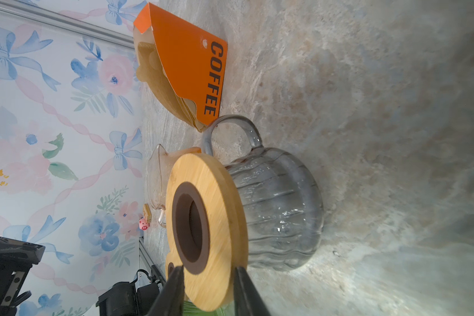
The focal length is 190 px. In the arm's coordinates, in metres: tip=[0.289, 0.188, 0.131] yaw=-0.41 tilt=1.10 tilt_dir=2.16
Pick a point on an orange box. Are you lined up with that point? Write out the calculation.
Orange box: pixel (192, 52)
Going straight down, the gripper lands at: (226, 270)
Gap right in the picture: about -0.122 m
Gap up in the picture: about 0.189 m
Picture right, in the arm's axes = (cos(yaw), sin(yaw)) = (cos(-0.41), sin(-0.41)) = (0.917, -0.399)
Picture up, in the arm's axes = (-sin(yaw), cos(yaw)) = (0.399, 0.917)
Move = gap right * picture right + gap up * picture up = -0.122 * (0.917, -0.399) + 0.189 * (0.399, 0.917) = (-0.036, 0.222) m
Goal = tip + move = (0.289, 0.188) + (-0.036, 0.222) = (0.253, 0.410) m
Distance to move = sqrt((-0.036)^2 + 0.222^2) = 0.225 m
Lined up (within 0.02 m)? 0.225 >= 0.02, so no
